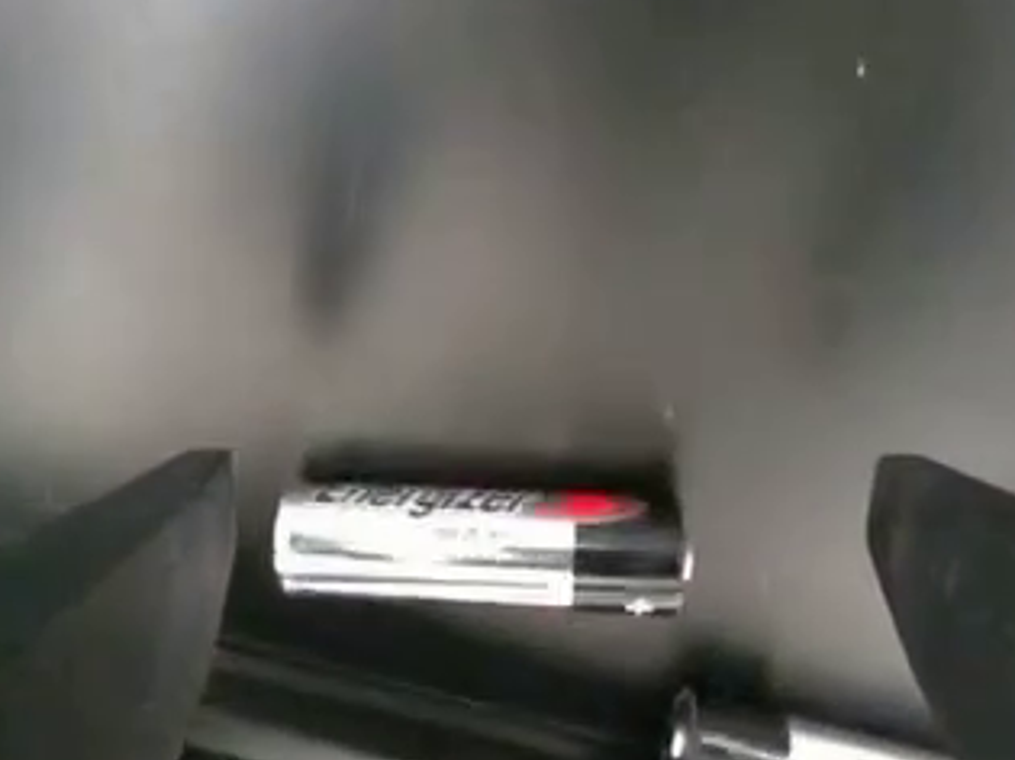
estimated depth of the silvery-white battery near (462,545) - 4.9 inches
the silvery-white battery near (462,545) grasp width - 0.5 inches
the silvery-white battery near (462,545) measured length - 1.9 inches
